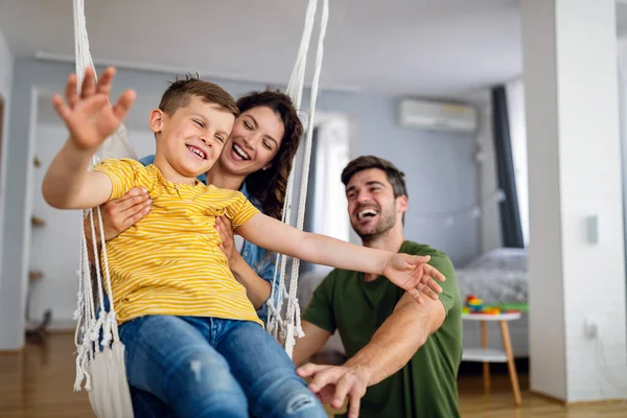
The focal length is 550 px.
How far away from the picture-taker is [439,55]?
424 centimetres

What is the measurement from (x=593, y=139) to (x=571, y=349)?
1073 mm

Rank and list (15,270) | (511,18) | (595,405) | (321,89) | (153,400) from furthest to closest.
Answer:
1. (321,89)
2. (15,270)
3. (511,18)
4. (595,405)
5. (153,400)

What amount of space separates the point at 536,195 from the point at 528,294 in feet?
2.21

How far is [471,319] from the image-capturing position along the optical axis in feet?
10.2

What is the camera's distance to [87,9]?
3.38 meters

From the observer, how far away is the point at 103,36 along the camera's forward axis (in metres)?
3.82

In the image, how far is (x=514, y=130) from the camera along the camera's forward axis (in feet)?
16.3

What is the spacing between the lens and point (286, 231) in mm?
1214

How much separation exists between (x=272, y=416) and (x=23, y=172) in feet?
13.4

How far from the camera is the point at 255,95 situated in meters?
1.61

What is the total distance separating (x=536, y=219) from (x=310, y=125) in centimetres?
196

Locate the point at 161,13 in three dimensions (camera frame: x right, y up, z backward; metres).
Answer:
(-0.95, 1.23, -3.43)

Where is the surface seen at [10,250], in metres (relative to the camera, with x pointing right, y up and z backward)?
(-2.35, -0.32, -4.25)

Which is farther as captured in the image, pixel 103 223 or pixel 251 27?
pixel 251 27

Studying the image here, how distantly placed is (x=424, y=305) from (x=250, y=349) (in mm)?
476

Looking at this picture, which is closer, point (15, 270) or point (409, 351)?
point (409, 351)

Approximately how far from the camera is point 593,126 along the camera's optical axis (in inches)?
111

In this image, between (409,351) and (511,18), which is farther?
(511,18)

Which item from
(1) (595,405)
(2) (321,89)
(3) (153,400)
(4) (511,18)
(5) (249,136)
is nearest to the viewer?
(3) (153,400)

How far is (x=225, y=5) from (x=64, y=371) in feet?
8.14

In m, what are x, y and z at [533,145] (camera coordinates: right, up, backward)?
(1.18, 0.34, -2.95)

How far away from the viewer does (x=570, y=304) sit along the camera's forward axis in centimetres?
271
